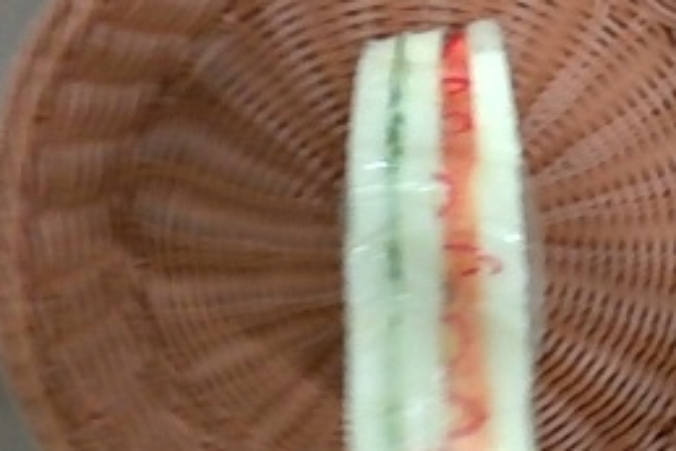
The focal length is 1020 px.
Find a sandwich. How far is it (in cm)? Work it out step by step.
Position in the image: (434, 275)
Edges: (346, 287), (536, 284)
Span in the image = sqrt((536 - 346)**2 + (287 - 284)**2) = 190 px
Actual span ~ 5.4 cm
Distance from the camera = focal length * actual span / span in the image = 1020 * 5.4 / 190 = 29.0 cm
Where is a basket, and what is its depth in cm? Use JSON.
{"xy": [66, 209], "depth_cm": 35.2}
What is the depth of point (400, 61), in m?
0.324
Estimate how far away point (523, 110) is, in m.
0.350
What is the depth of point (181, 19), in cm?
34.5
